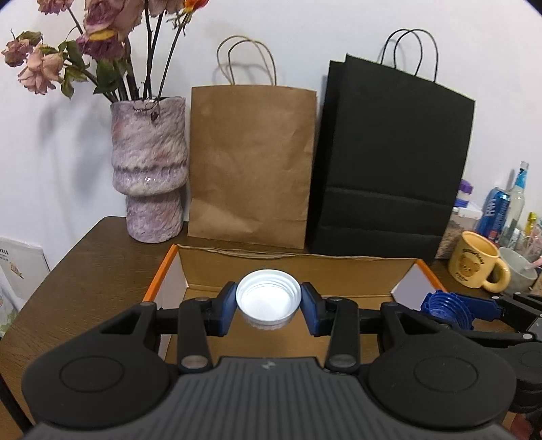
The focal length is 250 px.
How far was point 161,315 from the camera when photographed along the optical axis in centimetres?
9.2

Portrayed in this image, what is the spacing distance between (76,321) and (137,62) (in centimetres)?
44.2

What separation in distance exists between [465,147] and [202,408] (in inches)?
18.70

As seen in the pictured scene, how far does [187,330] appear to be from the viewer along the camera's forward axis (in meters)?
0.075

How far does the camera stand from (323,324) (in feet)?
0.325

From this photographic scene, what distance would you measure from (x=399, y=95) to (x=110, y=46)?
38.9 cm

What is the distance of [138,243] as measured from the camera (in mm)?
401

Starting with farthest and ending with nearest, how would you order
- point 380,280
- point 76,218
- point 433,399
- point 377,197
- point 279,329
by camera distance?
point 76,218 → point 377,197 → point 380,280 → point 279,329 → point 433,399

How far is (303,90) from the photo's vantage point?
351 millimetres

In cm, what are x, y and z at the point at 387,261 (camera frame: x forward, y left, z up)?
(30.8, -15.5, -4.6)

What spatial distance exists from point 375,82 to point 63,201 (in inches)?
28.03

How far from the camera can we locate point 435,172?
0.344 metres

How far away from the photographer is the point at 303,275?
0.315 meters

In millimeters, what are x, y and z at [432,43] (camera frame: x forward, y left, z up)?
(327, -326, 366)

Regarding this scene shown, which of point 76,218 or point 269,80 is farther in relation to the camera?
point 76,218

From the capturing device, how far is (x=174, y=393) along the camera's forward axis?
4.5cm

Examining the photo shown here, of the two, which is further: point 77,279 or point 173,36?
point 173,36

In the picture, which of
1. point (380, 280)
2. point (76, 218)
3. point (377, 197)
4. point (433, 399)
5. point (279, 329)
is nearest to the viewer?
point (433, 399)

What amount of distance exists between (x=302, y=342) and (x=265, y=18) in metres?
0.497

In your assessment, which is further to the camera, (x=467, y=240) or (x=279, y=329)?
(x=467, y=240)

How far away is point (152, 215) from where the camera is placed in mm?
384

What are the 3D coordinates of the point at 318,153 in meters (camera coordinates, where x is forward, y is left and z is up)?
(0.404, -0.081, 0.121)

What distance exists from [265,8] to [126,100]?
0.281 m
